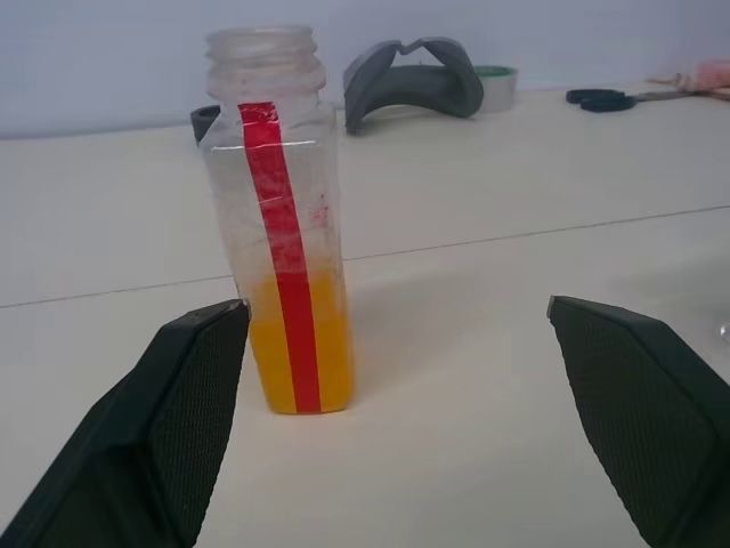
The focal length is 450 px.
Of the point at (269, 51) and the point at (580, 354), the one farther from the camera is the point at (269, 51).
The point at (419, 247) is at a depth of 0.313 metres.
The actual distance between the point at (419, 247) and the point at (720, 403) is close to 0.256 metres.
